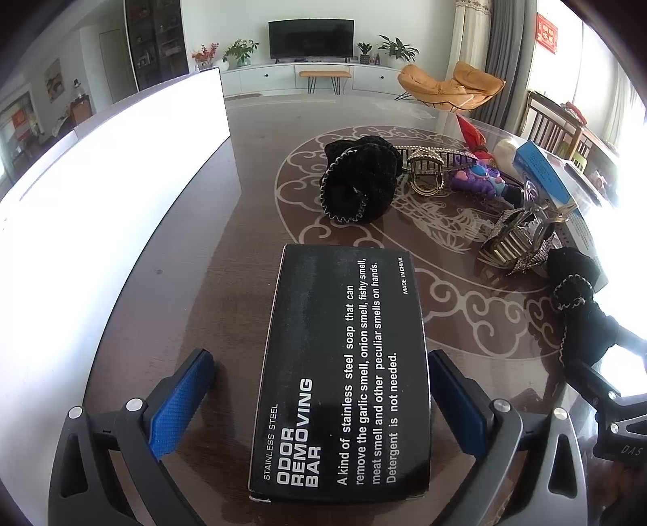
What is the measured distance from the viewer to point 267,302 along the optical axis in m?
0.134

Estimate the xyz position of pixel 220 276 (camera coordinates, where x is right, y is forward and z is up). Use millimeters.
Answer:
(-59, 144, 2)

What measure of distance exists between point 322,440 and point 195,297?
0.356ft

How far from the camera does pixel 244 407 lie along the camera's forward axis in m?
0.101

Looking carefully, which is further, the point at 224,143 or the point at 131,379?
the point at 224,143

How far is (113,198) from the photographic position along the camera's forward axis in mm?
117

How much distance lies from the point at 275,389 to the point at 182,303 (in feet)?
0.296

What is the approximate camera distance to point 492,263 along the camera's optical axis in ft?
0.494

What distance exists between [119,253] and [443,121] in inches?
19.77

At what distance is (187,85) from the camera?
6.09 inches

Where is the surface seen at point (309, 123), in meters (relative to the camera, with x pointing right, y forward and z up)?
(-0.011, 0.294, 0.215)

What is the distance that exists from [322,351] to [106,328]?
14.8 cm

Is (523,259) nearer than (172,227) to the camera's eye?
Yes

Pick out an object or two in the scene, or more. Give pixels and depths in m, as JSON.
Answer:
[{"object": "flat black cardboard soap box", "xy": [339, 376], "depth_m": 0.079}]

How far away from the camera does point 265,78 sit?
192.1 cm

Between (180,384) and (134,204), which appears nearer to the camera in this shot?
(180,384)

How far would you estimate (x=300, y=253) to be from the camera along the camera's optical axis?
10.9cm

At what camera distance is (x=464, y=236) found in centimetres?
16.5
